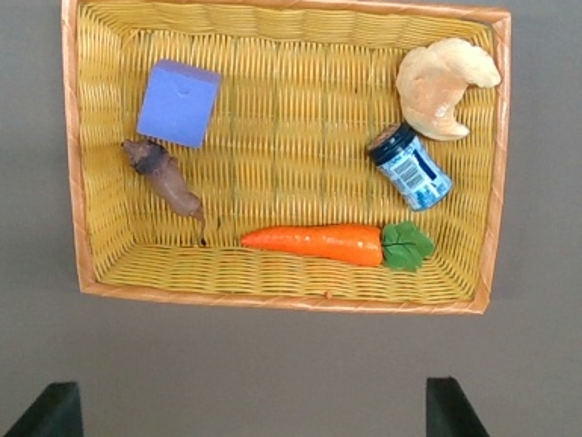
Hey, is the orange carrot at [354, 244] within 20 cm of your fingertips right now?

nope

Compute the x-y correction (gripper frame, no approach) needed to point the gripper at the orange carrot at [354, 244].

It's 7 cm right and 6 cm down.

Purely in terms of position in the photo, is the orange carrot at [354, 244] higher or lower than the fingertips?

In the photo, the orange carrot at [354, 244] appears higher than the fingertips.

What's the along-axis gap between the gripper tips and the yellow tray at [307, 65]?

43 cm in the pointing direction.

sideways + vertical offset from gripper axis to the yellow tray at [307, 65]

Move the gripper 3 cm right and 12 cm up.

